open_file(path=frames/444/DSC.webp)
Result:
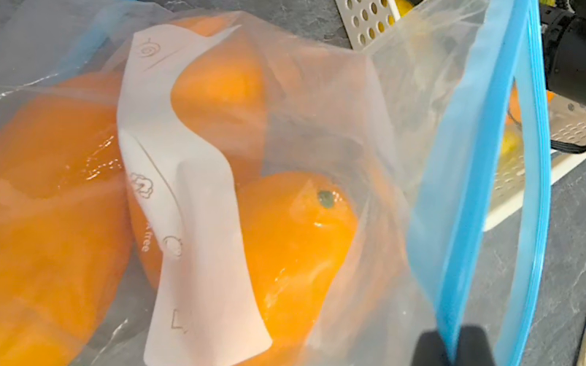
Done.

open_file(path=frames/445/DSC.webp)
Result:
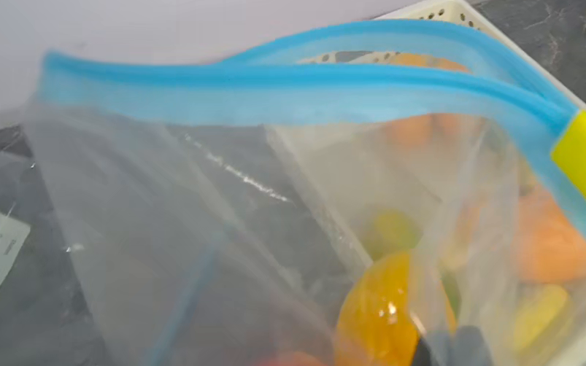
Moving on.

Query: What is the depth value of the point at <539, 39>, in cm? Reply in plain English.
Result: The camera is 58.3 cm from the point at <539, 39>.
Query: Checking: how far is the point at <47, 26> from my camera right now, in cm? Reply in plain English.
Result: 54.8 cm or so.
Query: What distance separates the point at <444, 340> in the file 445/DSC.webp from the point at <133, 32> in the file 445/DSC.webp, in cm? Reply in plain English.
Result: Roughly 55.0 cm in a straight line.
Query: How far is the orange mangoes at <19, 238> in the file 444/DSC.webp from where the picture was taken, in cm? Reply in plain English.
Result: About 25.2 cm from the camera.
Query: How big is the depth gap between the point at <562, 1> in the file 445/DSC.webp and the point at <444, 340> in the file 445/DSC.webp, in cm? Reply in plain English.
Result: Just about 53.4 cm.
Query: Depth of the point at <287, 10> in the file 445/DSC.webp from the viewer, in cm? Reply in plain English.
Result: It's roughly 60.8 cm from the lens.
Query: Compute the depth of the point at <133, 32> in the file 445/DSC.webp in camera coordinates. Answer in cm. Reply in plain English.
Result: 57.6 cm, roughly.
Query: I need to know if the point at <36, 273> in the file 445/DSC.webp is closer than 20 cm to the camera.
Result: No
